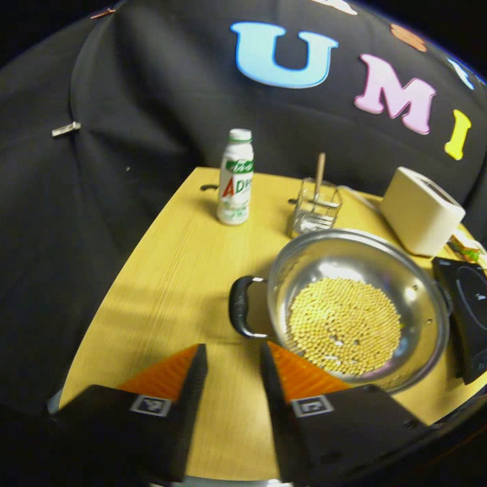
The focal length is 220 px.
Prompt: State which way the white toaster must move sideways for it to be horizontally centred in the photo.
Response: left

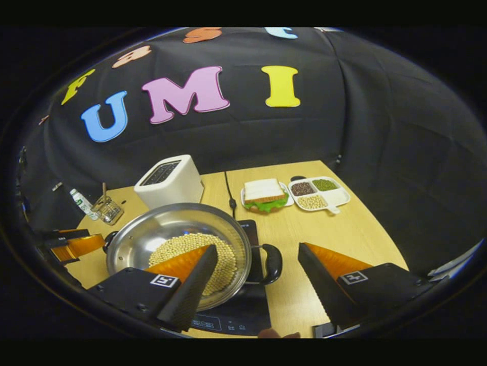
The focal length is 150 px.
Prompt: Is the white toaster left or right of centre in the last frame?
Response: left

